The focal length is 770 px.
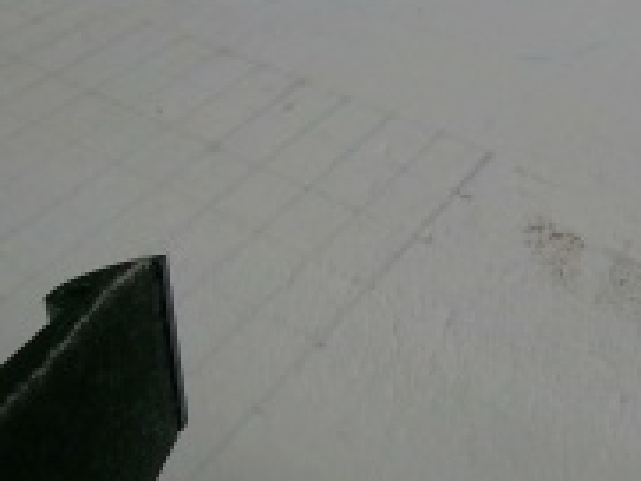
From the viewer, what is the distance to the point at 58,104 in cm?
28.3

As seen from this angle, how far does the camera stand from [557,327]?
19.5 cm

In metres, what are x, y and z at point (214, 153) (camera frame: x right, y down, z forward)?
(-0.033, -0.028, 0.257)

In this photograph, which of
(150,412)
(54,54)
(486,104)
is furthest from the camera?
(54,54)

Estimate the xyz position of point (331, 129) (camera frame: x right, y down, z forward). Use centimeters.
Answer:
(0.5, -3.8, 26.4)

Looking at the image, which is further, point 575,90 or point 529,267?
point 575,90

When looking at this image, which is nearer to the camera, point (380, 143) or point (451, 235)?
point (451, 235)

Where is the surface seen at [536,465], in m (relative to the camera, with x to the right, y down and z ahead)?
(0.048, 0.050, 0.166)

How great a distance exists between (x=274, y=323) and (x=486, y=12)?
18.6cm

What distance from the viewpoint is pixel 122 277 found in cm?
8.9

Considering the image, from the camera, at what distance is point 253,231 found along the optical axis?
0.229 meters

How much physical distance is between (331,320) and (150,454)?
0.372 ft

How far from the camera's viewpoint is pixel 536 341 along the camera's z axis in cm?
19.2

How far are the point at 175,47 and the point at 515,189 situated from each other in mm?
148

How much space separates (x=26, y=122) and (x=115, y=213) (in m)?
0.062

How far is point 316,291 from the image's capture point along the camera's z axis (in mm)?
210

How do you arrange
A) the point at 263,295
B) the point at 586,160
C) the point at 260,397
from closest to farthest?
the point at 260,397, the point at 263,295, the point at 586,160

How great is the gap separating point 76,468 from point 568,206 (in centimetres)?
18.5

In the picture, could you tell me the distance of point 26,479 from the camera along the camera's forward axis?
0.067 meters

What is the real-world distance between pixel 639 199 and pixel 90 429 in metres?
0.196

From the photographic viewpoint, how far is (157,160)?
25.6 cm

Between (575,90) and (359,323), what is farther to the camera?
(575,90)

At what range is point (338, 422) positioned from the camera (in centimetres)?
17.9
